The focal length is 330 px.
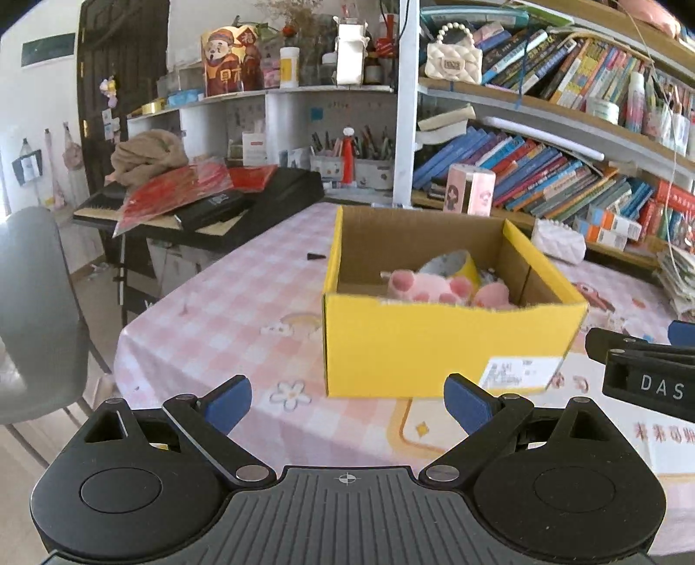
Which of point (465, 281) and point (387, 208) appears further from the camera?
point (387, 208)

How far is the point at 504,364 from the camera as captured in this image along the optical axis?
268mm

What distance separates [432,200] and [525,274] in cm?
42.1

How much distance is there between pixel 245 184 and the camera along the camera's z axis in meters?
0.740

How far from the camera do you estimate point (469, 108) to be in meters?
0.611

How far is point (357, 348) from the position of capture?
0.258m

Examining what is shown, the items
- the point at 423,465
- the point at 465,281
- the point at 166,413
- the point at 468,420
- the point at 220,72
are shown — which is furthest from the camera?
the point at 220,72

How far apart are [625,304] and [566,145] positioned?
1.227ft

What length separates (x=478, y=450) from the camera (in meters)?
0.066

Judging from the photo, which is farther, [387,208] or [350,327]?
[387,208]

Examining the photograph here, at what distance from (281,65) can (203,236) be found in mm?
525

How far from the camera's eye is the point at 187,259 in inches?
45.19

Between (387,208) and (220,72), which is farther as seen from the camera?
(220,72)

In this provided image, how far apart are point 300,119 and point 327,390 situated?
927 mm

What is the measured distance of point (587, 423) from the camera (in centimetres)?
7.0

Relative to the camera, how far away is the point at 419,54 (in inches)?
21.79

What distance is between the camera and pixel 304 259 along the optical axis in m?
0.528

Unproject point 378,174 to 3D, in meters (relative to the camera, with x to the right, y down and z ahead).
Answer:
(0.082, -0.351, 0.858)

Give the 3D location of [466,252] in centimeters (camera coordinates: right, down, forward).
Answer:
(14.9, -6.0, 39.2)

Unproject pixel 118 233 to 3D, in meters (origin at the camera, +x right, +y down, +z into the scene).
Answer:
(-0.575, -0.166, 0.644)

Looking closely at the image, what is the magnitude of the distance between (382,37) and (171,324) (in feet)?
2.721

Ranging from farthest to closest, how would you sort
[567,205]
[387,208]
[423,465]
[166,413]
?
[567,205]
[387,208]
[423,465]
[166,413]

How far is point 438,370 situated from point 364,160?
74.7 cm
